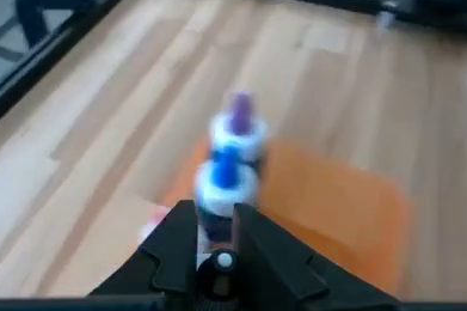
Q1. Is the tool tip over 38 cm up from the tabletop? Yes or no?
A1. No

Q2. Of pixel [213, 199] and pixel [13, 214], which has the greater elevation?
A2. pixel [213, 199]

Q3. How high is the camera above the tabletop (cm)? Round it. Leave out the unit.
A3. 26

